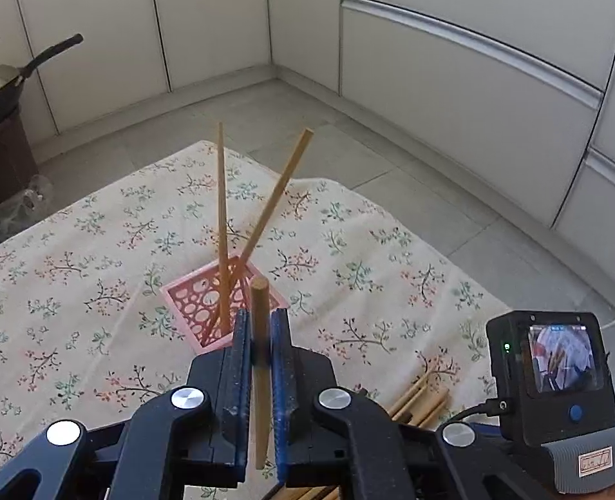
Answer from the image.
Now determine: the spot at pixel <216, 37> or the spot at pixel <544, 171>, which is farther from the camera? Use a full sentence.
Measured from the camera, the farther of the spot at pixel <216, 37> and the spot at pixel <544, 171> is the spot at pixel <216, 37>.
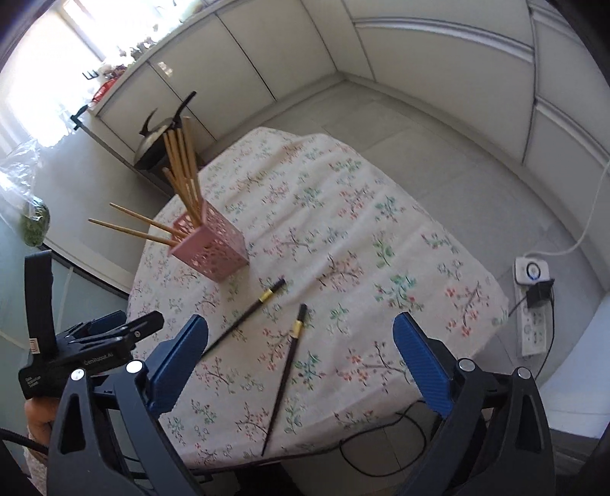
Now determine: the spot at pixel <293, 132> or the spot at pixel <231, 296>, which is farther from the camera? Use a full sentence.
Measured from the camera, the farther of the spot at pixel <293, 132> and the spot at pixel <231, 296> is the spot at pixel <293, 132>.
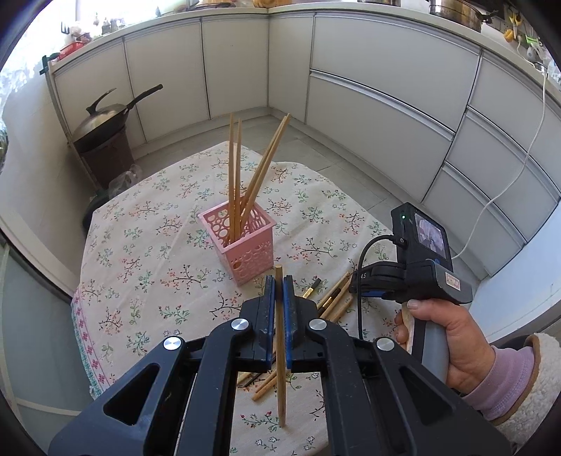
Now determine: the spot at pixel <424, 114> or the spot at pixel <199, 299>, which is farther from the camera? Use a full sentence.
Measured from the camera, the farther of the spot at pixel <424, 114> and the spot at pixel <199, 299> is the spot at pixel <424, 114>.
